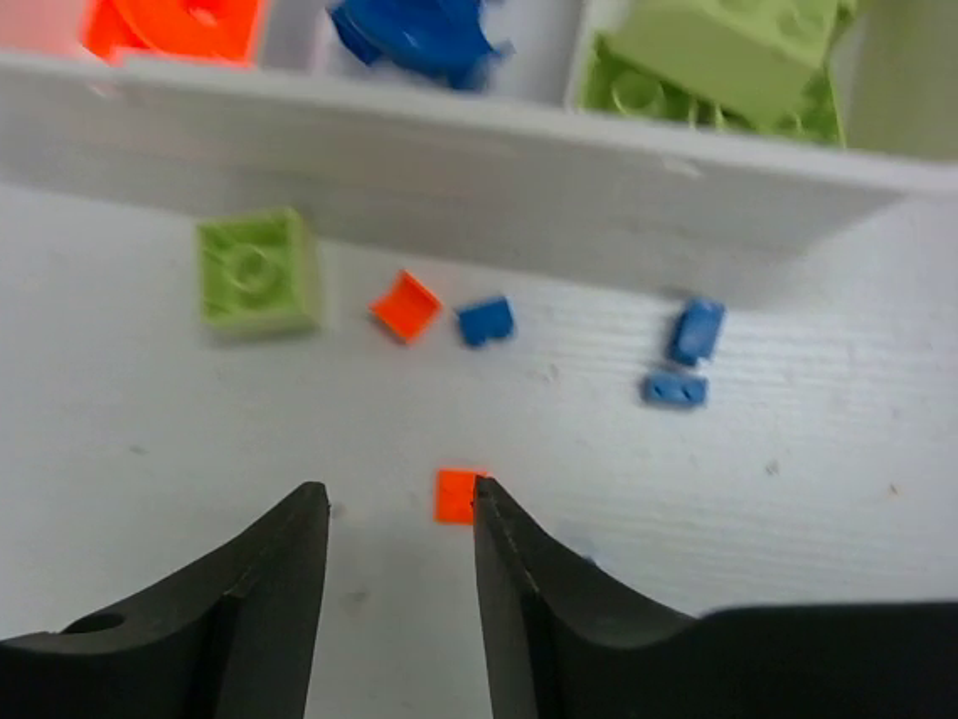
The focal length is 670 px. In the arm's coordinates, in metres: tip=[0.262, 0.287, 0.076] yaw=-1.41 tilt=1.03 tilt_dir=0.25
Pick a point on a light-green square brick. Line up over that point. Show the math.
Light-green square brick: at (261, 268)
Where the gripper would land: (432, 498)
Error right in the picture ≈ -0.047 m
Error up in the picture ≈ 0.067 m
Picture right, in the arm's axes = (cos(yaw), sin(yaw)) = (cos(-1.41), sin(-1.41)) = (0.160, -0.987)
Picture up, in the arm's axes = (-sin(yaw), cos(yaw)) = (0.987, 0.160)
Move = error right · picture right + error up · picture up = -0.047 · (0.160, -0.987) + 0.067 · (0.987, 0.160) = (0.059, 0.057) m
Target = tip + move = (0.262, 0.287) + (0.059, 0.057) = (0.321, 0.344) m
Length of the move = √(0.059² + 0.057²) = 0.082 m
Lined up to begin with (within 0.02 m)? 0.082 ≥ 0.02, so no
